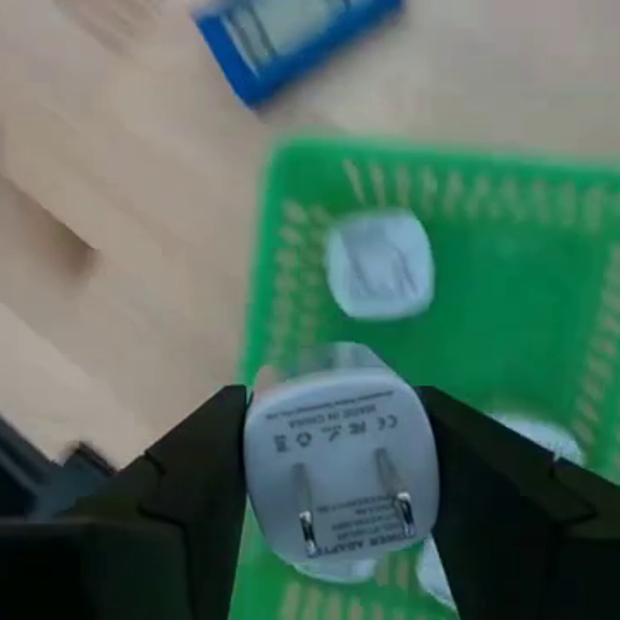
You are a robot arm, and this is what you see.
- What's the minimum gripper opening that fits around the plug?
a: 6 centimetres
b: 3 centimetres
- b
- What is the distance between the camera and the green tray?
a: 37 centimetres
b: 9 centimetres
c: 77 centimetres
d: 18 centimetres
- d
